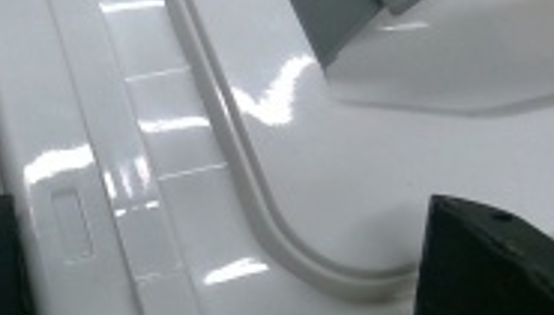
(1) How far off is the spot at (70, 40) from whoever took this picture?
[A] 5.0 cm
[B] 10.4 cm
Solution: B
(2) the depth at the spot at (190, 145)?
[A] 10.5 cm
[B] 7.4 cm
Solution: A
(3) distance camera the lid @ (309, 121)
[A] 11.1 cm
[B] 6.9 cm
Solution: A
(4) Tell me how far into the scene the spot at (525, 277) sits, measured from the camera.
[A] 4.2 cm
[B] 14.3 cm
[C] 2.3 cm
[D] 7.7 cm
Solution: D
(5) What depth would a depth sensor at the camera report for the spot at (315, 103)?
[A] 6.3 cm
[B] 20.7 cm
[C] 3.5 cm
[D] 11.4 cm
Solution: D
